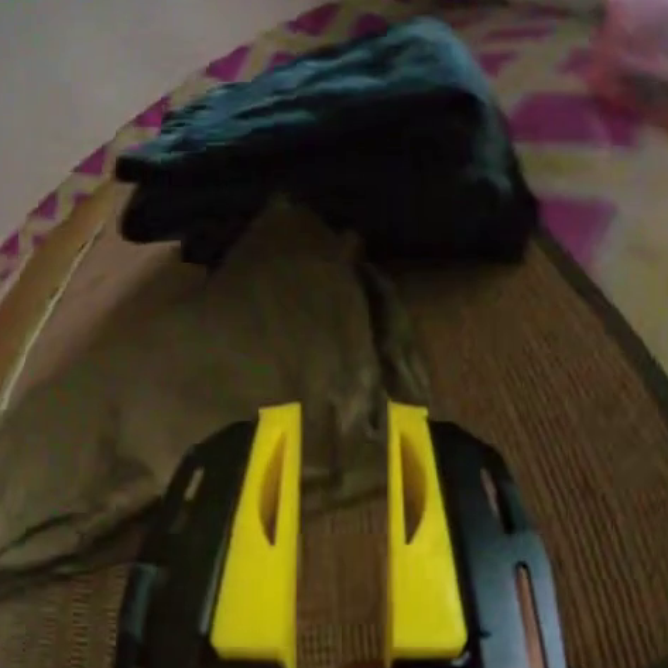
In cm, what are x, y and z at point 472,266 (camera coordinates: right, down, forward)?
(12.6, -6.5, 35.8)

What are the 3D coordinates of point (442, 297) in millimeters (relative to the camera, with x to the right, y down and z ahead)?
(95, -34, 345)

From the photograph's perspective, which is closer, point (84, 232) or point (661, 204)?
point (661, 204)

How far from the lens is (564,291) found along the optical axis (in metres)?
0.30

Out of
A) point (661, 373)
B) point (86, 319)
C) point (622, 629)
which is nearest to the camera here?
point (622, 629)

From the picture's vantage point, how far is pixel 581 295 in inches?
11.42

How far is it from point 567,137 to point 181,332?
1.806 ft

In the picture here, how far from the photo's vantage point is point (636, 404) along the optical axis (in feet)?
0.70

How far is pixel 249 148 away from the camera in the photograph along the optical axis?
1.161 feet

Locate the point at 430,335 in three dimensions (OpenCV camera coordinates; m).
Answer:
(0.078, 0.000, 0.323)

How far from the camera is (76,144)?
5.584 ft

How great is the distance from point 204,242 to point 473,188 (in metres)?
0.29

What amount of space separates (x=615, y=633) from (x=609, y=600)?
18mm

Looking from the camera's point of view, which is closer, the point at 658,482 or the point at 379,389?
the point at 658,482

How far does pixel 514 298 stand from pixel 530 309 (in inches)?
0.73

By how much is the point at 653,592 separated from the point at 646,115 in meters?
0.59

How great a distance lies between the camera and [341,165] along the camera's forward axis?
0.33m

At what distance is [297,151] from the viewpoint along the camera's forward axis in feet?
1.11

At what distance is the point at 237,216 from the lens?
0.40 metres

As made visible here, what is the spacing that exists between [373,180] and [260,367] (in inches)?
7.51

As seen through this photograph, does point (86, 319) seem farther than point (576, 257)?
Yes

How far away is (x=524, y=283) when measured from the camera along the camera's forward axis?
0.32 meters

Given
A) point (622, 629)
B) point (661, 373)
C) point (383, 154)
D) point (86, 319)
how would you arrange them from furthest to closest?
point (86, 319) > point (383, 154) > point (661, 373) > point (622, 629)
